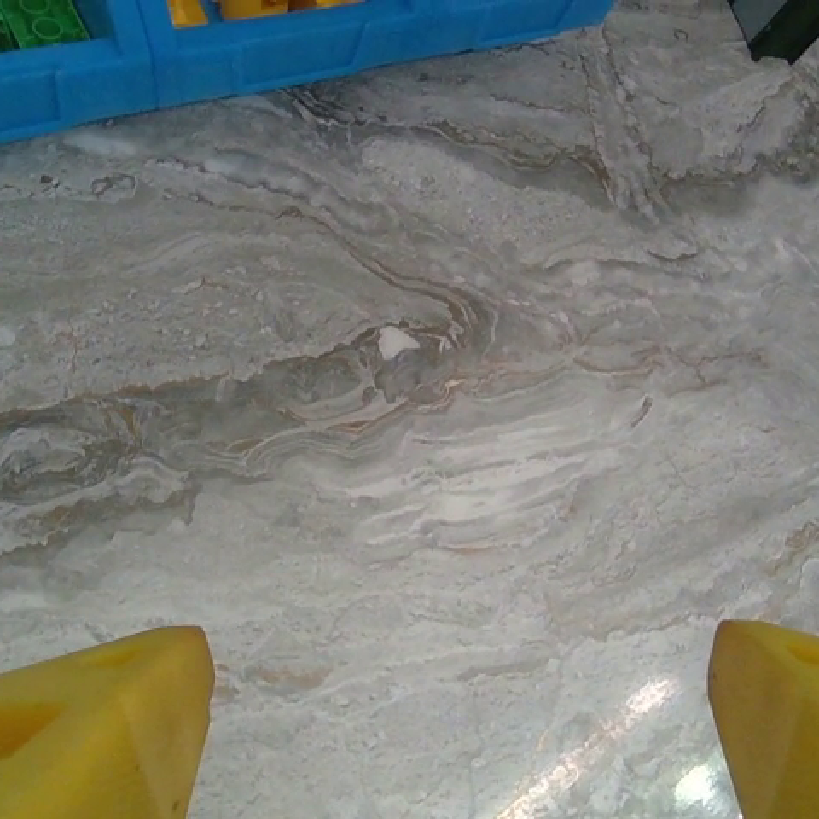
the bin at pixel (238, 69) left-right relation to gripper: Left
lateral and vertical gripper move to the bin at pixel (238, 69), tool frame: Left by 0.11 meters, up by 0.08 meters
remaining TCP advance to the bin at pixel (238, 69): 0.30 meters
